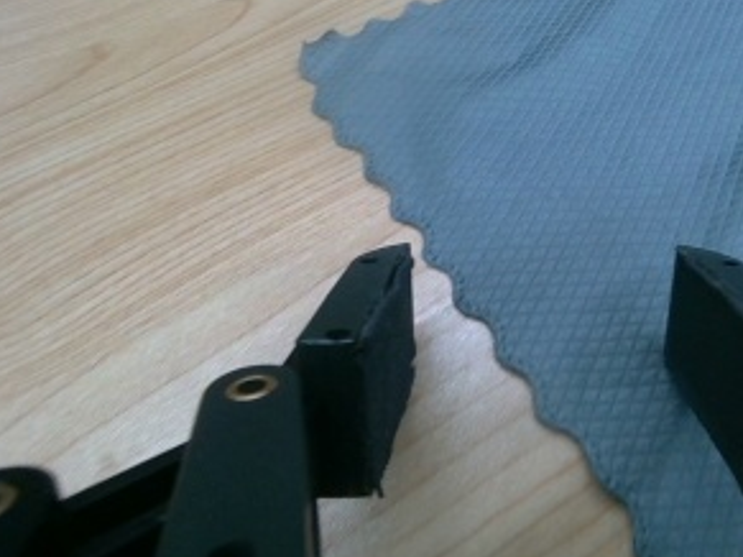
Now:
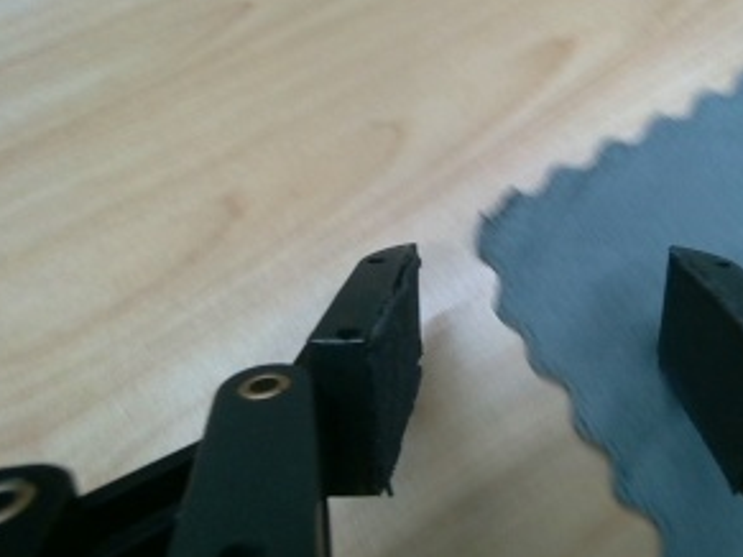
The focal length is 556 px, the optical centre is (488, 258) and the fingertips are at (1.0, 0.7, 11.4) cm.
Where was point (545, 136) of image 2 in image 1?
[371, 5]
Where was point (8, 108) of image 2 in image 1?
out of view
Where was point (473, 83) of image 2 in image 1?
out of view
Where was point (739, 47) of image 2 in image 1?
out of view
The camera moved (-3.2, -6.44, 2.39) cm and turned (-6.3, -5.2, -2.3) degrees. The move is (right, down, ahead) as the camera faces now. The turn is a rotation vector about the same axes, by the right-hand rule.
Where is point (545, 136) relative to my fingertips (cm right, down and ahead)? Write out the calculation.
Same point in image 1: (371, 5)
Lens distortion: small
With the camera's turn undone = (371, 5) rotated by (6.3, 5.2, 2.3) degrees = (429, -72)
Shift in y = -72 - 136 = -208 px
Pixels from centre = -72 - 258 = -330 px
Depth = (focal length * move down - pixels from centre * move ahead) / shift = (556 * (-6.44) - (-330) * 2.39) / (-208) = (-3580.64 - (-788.7)) / (-208) = -2791.94 / (-208) = 13.4 cm
Right of the camera = (x - centre x) * depth / focal length = (545 - 488) * 13.4 / 556 = 1.4 cm
Down from the camera = (y - centre y) * depth / focal length = (136 - 258) * 13.4 / 556 = -2.9 cm
From the fingertips = (right, down, depth) - fingertips = (1.4, -2.9, 13.4) - (1.0, 0.7, 11.4) = (0.4, -3.6, 2.0) cm
Is that point where the fingertips would close? no
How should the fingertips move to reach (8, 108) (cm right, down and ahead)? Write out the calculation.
Same point in image 1: out of view, so can't triangulate
Estimated depth: about 14.6 cm
Right of the camera = (x - centre x) * depth / focal length = (8 - 488) * 14.6 / 556 = -12.6 cm
Down from the camera = (y - centre y) * depth / focal length = (108 - 258) * 14.6 / 556 = -3.9 cm
From the fingertips = (right, down, depth) - fingertips = (-12.6, -3.9, 14.6) - (1.0, 0.7, 11.4) = (-13.6, -4.6, 3.2) cm
Is that point where the fingertips would close? no
